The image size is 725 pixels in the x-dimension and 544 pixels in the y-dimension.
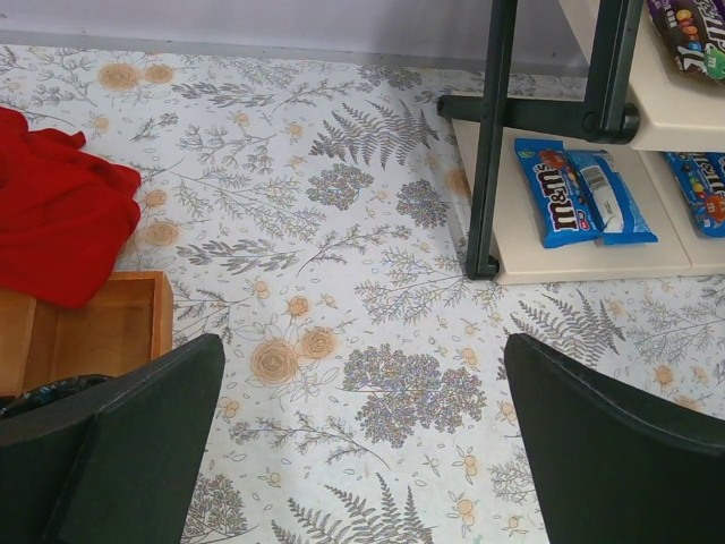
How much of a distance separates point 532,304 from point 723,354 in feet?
0.73

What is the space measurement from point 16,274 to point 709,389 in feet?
2.07

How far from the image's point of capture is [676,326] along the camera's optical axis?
1.690ft

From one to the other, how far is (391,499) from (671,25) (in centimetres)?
40.4

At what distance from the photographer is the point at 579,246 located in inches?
19.78

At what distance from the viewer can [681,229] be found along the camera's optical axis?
0.54 meters

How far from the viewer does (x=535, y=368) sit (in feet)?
0.40

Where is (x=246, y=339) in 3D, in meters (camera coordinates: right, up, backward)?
(-0.100, -0.058, -0.422)

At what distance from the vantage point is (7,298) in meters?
0.38

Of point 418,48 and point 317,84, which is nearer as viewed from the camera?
point 317,84

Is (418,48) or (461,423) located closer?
(461,423)

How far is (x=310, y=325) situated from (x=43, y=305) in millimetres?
207

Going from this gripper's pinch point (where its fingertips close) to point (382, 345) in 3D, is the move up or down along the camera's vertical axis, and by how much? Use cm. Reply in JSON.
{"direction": "down", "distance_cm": 4.6}

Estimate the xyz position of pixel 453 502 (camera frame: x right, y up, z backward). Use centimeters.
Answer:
(7.4, -18.8, -39.2)

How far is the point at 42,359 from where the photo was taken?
36.3 centimetres

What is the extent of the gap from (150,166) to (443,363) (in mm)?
342

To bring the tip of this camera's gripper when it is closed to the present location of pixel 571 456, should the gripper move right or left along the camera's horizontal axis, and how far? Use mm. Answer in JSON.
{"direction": "right", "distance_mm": 42}

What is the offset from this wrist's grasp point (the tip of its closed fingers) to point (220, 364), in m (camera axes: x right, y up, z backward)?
(-0.044, -0.007, 0.004)

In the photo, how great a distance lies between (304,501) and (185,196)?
0.975 ft

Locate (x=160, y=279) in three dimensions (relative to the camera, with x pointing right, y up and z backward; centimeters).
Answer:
(-15.7, -0.6, -38.0)

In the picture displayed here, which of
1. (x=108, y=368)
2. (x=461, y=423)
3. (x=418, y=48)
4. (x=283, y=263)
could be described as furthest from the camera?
(x=418, y=48)

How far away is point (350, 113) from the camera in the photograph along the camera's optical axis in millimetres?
563

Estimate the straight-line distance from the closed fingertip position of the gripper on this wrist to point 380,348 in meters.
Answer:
0.30

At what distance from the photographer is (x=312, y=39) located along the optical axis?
0.59 meters

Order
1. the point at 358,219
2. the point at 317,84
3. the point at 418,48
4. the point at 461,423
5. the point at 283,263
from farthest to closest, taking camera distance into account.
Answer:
the point at 418,48 → the point at 317,84 → the point at 358,219 → the point at 283,263 → the point at 461,423

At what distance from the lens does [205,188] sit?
18.96 inches
